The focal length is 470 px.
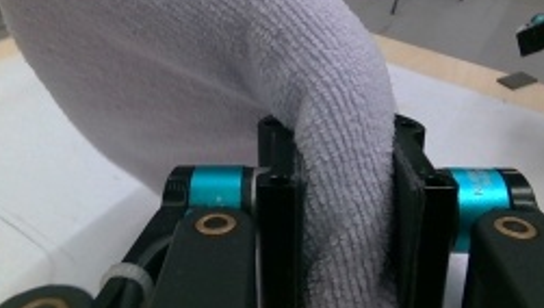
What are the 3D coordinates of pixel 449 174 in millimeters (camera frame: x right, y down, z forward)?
(31, 4, 80)

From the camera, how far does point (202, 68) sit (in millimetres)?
100

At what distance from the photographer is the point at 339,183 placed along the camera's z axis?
8.4 centimetres

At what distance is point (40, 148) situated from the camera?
316 mm

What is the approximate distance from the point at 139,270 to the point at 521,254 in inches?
2.10

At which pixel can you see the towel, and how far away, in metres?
(189, 63), 0.101 metres

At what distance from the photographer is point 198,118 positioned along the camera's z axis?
122 mm

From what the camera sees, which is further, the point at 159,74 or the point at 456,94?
the point at 456,94

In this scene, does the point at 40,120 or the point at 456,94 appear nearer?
the point at 40,120

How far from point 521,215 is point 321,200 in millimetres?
32

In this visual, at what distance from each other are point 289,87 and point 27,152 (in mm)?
276

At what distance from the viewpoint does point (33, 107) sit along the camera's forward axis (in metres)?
0.353

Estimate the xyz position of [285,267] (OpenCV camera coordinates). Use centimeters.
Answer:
(0.2, 1.9, 8.1)

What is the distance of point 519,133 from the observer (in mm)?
370

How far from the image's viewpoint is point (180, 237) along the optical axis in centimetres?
6.8

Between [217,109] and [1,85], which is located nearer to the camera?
[217,109]

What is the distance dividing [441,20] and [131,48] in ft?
7.939

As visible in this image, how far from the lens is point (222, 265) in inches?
2.44
